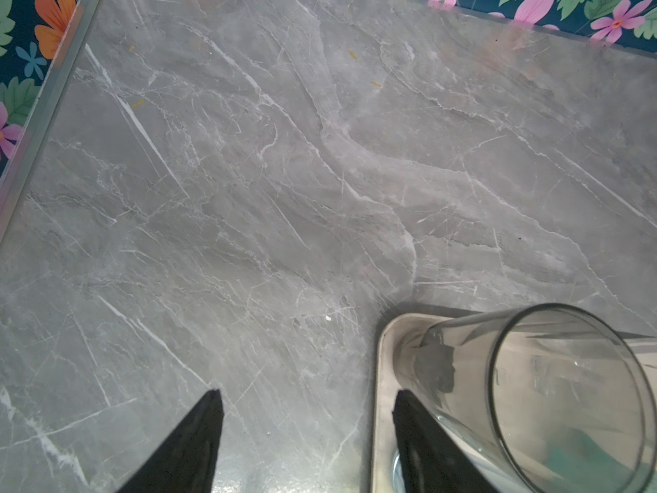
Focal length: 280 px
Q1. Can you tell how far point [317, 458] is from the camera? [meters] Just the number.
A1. 0.234

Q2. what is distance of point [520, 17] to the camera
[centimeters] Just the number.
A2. 42.8

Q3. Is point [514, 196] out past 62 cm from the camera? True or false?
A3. false

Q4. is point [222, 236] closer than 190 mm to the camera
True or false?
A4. false

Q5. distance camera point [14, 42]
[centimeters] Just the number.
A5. 28.6

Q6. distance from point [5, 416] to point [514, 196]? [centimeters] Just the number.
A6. 51.9

